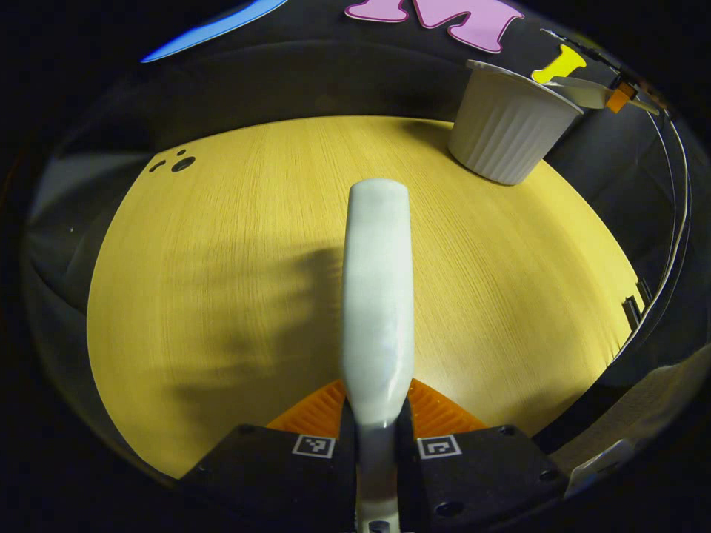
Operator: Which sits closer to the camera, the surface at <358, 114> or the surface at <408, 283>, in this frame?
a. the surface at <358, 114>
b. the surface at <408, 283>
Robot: b
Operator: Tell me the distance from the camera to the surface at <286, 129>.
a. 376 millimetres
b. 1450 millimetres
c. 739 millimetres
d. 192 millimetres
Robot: a
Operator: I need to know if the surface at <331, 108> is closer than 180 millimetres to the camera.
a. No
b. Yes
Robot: a
